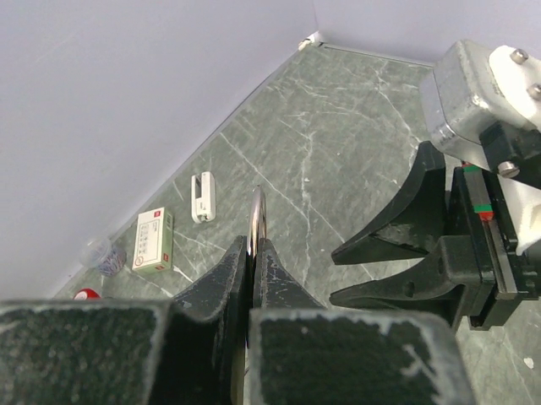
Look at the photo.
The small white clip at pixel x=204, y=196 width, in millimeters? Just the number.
42
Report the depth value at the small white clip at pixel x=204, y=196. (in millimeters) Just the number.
602
